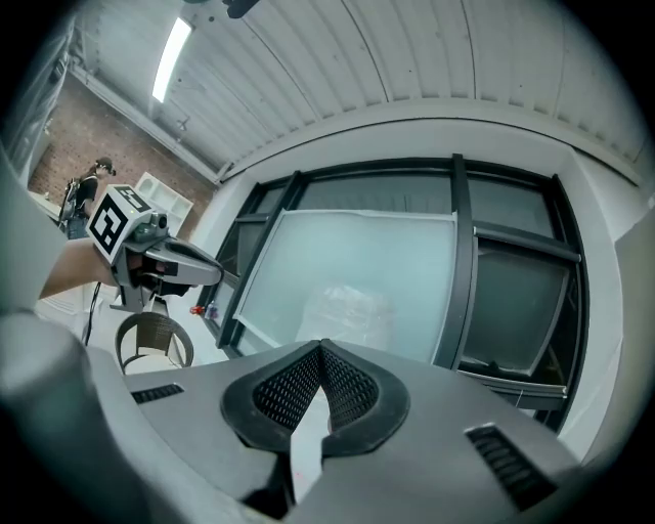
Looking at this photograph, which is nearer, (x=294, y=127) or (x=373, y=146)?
(x=373, y=146)

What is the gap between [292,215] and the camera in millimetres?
1562

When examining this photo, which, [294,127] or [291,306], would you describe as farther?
[294,127]

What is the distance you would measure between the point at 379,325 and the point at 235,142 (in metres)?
2.802

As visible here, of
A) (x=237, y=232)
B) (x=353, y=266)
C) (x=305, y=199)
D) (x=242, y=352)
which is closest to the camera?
(x=353, y=266)

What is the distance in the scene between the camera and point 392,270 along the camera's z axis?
35.62 inches

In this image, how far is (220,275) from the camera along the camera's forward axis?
186 mm

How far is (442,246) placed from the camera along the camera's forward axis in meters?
0.805

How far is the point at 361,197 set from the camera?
4.319ft

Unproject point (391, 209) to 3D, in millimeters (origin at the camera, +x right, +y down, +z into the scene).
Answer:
(522, -420, 1132)

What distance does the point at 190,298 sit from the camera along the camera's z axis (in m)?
1.700

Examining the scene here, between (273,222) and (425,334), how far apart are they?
163.2 cm

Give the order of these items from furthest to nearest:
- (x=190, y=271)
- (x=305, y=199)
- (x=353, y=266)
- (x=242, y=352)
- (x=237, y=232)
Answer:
1. (x=237, y=232)
2. (x=305, y=199)
3. (x=242, y=352)
4. (x=353, y=266)
5. (x=190, y=271)

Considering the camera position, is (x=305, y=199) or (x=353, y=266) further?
(x=305, y=199)

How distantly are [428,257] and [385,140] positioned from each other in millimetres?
1005

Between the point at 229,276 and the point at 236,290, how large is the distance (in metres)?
0.312

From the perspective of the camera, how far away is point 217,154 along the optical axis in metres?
2.031

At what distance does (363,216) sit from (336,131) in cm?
82.0

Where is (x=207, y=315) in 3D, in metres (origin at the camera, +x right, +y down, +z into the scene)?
(-1.544, 0.699, 1.666)

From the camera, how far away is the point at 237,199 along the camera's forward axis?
2026mm

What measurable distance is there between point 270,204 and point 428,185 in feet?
6.252

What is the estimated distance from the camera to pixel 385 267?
934 millimetres

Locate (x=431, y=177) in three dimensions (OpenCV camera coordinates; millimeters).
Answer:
(890, -714, 1053)
